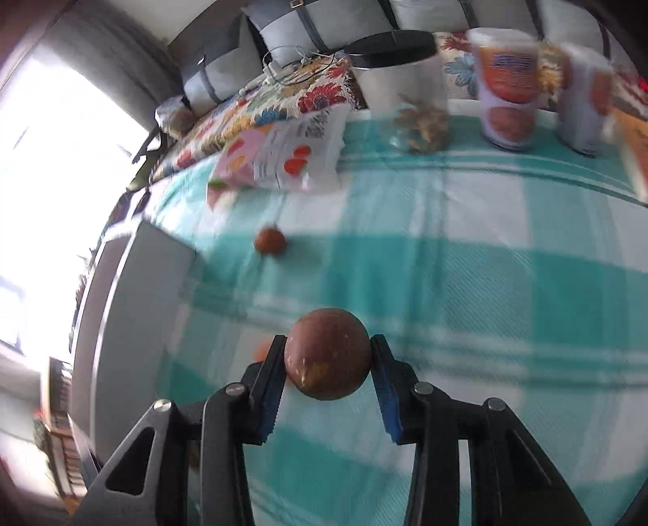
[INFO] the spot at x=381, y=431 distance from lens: 152 mm.
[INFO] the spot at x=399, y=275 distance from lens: 193 mm.
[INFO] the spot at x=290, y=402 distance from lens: 191 mm.
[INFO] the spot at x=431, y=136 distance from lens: 209 mm.
